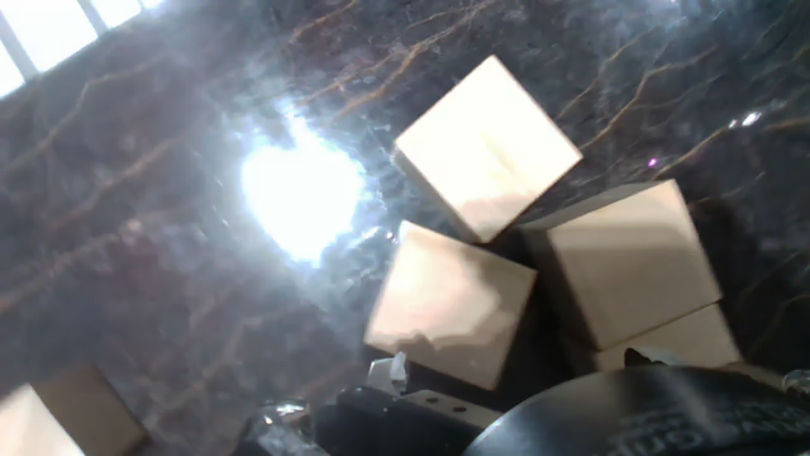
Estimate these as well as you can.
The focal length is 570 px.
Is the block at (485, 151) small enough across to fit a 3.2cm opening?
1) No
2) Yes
1)
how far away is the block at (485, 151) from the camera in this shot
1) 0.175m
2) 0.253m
2)
